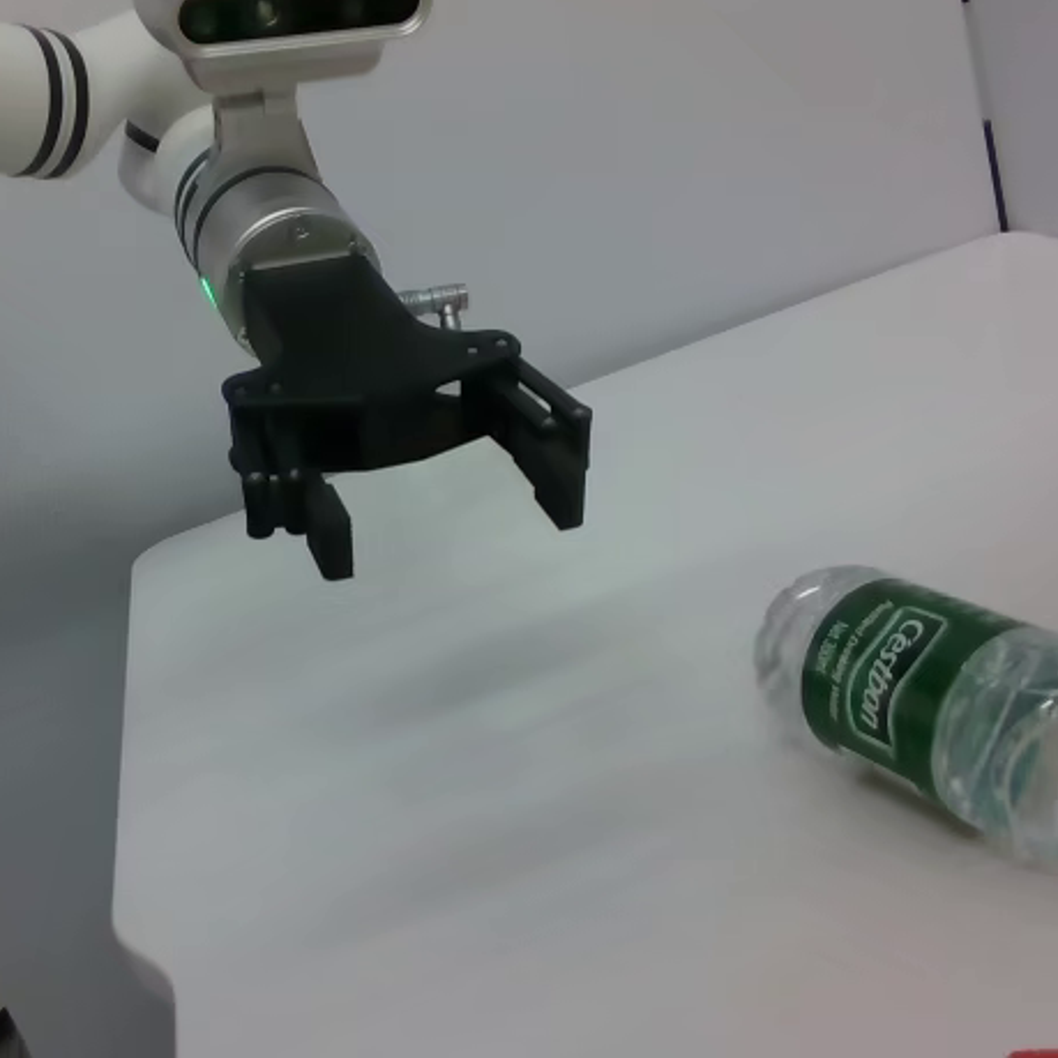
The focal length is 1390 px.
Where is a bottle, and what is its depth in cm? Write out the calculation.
Position in the image: (934, 699)
Edge pixels: (913, 789), (977, 604)
Span in the image = √((977 - 913)² + (789 - 604)²) = 196 px
Real span ≈ 5.8 cm
Depth = focal length · real span / span in the image = 1390 · 5.8 / 196 = 41.1 cm
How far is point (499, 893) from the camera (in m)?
0.462
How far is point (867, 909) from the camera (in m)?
0.403
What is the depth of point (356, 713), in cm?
60.3
